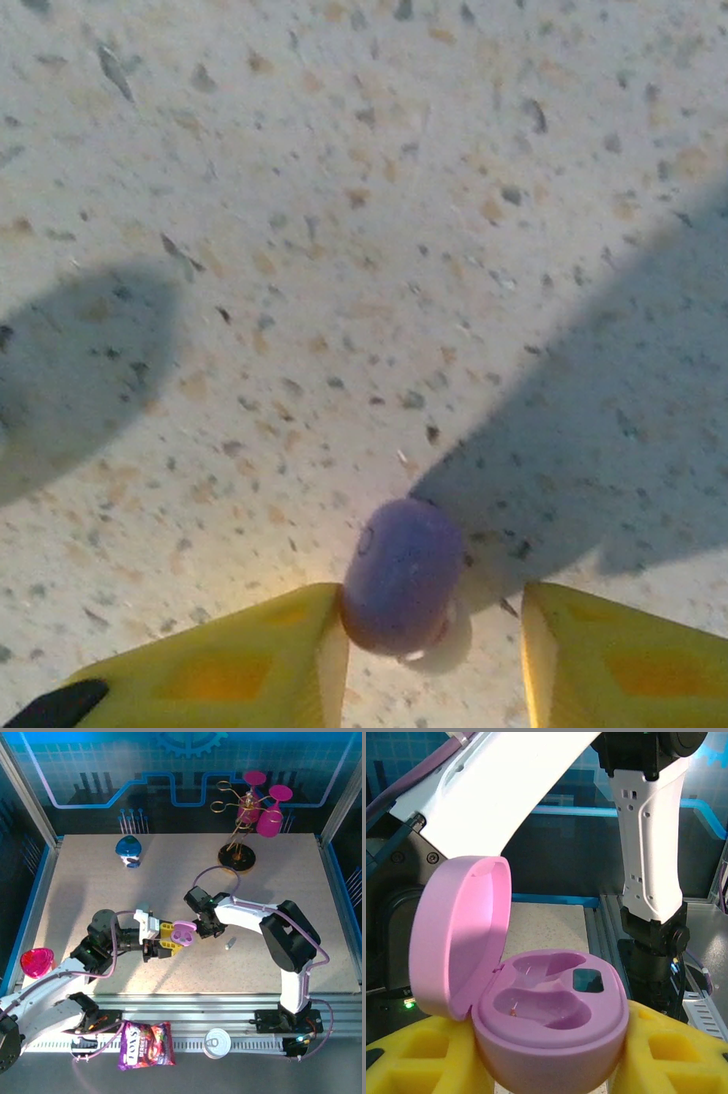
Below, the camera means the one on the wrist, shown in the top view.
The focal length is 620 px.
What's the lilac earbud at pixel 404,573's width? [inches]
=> 0.6
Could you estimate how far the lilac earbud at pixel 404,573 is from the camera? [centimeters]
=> 8.4
